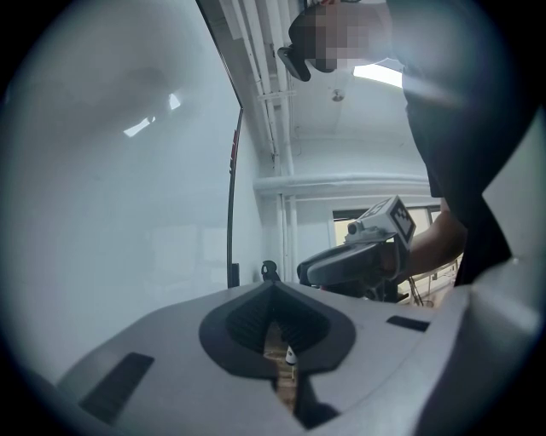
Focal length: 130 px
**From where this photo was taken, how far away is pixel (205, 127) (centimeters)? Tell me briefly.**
22.1 centimetres.

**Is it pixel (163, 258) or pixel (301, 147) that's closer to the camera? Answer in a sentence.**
That's pixel (163, 258).

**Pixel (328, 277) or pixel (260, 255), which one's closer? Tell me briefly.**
Should be pixel (328, 277).

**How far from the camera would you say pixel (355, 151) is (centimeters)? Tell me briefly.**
About 208.9 centimetres from the camera.

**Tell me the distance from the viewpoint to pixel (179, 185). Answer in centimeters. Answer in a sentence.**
Its depth is about 17.0 centimetres.

